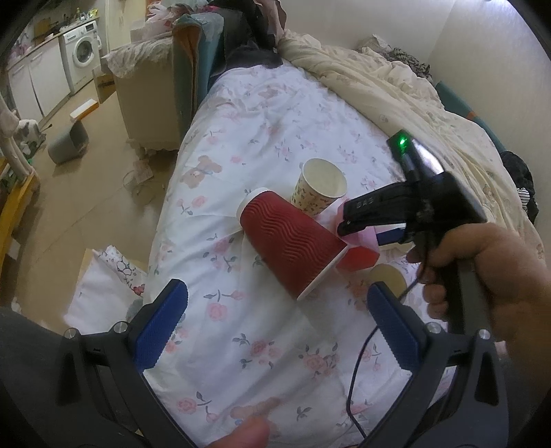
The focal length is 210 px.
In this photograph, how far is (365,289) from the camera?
28.4 cm

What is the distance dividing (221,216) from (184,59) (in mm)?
373

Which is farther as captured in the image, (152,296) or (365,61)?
(365,61)

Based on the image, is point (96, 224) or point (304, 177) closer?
point (304, 177)

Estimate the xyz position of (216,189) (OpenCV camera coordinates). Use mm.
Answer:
(-84, -44, 284)

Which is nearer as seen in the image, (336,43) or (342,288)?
(342,288)

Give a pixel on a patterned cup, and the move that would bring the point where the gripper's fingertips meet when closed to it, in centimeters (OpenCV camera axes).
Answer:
[319,190], offset (5.5, -7.5, 13.7)

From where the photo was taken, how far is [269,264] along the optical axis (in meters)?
0.246

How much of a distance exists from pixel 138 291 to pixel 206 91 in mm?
544

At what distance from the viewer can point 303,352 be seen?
213 mm

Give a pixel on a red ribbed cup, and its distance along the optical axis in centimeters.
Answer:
[292,248], 21.6 centimeters

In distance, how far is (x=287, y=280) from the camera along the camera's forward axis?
22.0cm

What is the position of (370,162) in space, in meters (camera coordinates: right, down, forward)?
(0.220, -0.137, 0.450)

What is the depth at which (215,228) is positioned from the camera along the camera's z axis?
10.17 inches

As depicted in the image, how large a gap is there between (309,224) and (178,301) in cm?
16.3

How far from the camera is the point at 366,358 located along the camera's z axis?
0.223 m

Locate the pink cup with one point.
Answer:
(357, 255)

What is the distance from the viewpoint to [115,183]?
31.16 inches

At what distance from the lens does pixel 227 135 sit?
0.355 metres

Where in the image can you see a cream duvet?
(396, 96)

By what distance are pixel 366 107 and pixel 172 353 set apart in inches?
28.46
